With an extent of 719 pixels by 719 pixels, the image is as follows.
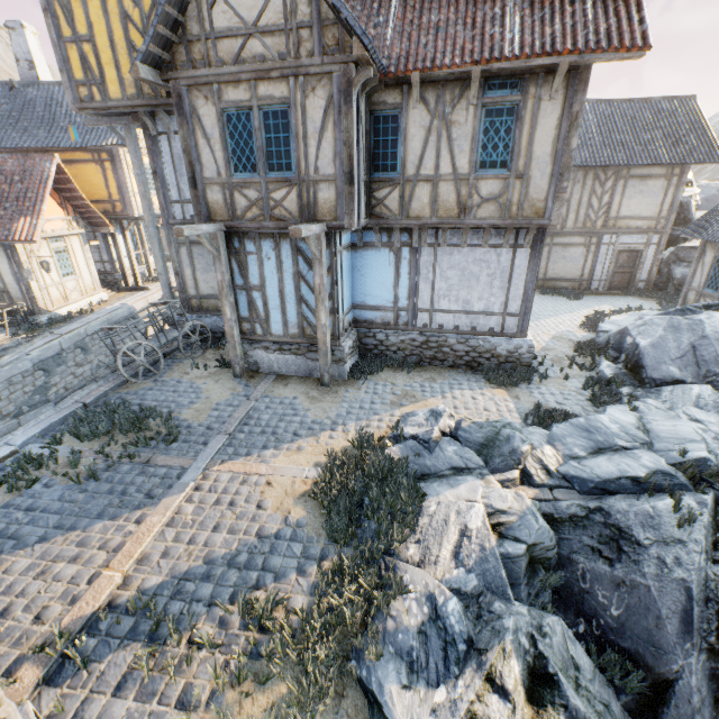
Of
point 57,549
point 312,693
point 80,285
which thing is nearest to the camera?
point 312,693

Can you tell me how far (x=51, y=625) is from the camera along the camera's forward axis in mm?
4293

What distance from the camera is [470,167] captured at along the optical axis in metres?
8.20

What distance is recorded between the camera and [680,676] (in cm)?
455

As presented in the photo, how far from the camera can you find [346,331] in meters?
10.2

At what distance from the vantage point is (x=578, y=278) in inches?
725

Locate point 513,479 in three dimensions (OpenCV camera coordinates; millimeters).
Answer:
(2667, 2066, 6207)

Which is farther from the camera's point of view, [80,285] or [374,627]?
[80,285]

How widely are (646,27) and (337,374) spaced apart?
9.40 meters

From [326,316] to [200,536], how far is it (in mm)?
5330

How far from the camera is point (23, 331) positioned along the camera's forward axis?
13570 millimetres

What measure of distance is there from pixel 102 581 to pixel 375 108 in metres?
9.97

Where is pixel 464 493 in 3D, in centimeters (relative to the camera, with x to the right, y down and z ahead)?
(167, 214, 573)

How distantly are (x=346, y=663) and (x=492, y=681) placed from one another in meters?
1.47

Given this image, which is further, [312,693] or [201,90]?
[201,90]

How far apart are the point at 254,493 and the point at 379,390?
428cm

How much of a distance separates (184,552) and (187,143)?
846 cm

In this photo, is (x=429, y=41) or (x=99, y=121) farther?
(x=99, y=121)

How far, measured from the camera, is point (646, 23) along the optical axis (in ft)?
21.7

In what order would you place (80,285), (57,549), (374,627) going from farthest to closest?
(80,285), (57,549), (374,627)

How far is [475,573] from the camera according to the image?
15.4 feet

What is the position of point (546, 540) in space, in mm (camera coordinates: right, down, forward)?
(2661, 2581, 5113)

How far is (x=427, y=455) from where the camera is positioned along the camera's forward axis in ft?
21.4
